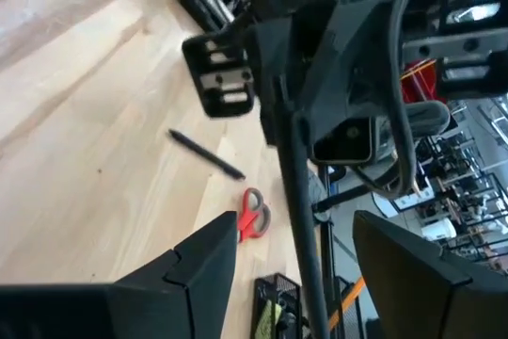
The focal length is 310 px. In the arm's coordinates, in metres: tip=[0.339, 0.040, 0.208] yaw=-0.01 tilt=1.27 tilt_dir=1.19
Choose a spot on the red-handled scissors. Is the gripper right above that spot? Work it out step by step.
Red-handled scissors: pixel (254, 220)
Spot straight below the gripper: (42, 332)
Offset right in the image: about 0.204 m
Offset up in the image: about 0.193 m
Image right, in the arm's axes = (cos(yaw), sin(yaw)) = (cos(-0.01), sin(-0.01)) = (1.000, -0.010)
Image up, in the arm's axes = (-sin(yaw), cos(yaw)) = (0.010, 1.000)
Move = offset right * image right + offset up * image up = 0.204 * (1.000, -0.010) + 0.193 * (0.010, 1.000) = (0.206, 0.191) m
Goal = tip + move = (0.339, 0.040) + (0.206, 0.191) = (0.545, 0.231) m
Length of the move = sqrt(0.206^2 + 0.191^2) = 0.281 m
Lined up (within 0.02 m)? 0.281 >= 0.02, so no
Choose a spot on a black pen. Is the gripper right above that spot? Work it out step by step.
Black pen: pixel (181, 137)
Spot straight below the gripper: (42, 332)
Offset right in the image: about 0.055 m
Offset up in the image: about 0.247 m
Image right, in the arm's axes = (cos(yaw), sin(yaw)) = (cos(-0.01), sin(-0.01)) = (1.000, -0.010)
Image up, in the arm's axes = (-sin(yaw), cos(yaw)) = (0.010, 1.000)
Move = offset right * image right + offset up * image up = 0.055 * (1.000, -0.010) + 0.247 * (0.010, 1.000) = (0.057, 0.246) m
Goal = tip + move = (0.339, 0.040) + (0.057, 0.246) = (0.396, 0.286) m
Length of the move = sqrt(0.057^2 + 0.246^2) = 0.253 m
Lined up (within 0.02 m)? 0.253 >= 0.02, so no
